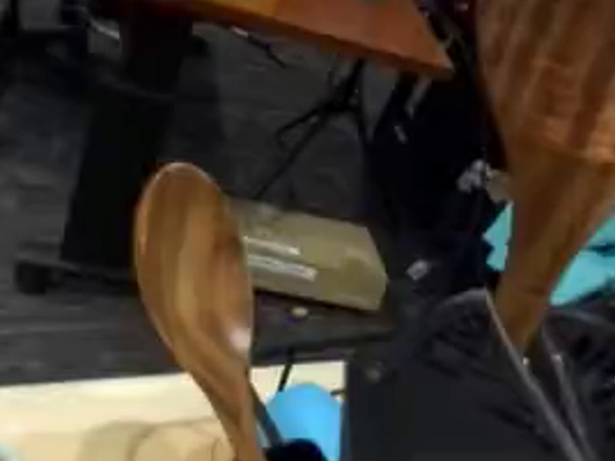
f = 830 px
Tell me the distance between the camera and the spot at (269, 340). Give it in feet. 6.4
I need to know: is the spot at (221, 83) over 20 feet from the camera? no
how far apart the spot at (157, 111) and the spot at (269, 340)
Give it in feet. 2.1
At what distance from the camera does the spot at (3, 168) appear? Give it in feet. 7.1
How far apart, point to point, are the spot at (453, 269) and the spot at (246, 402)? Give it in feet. 6.6
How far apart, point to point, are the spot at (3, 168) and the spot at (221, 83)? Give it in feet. 3.2
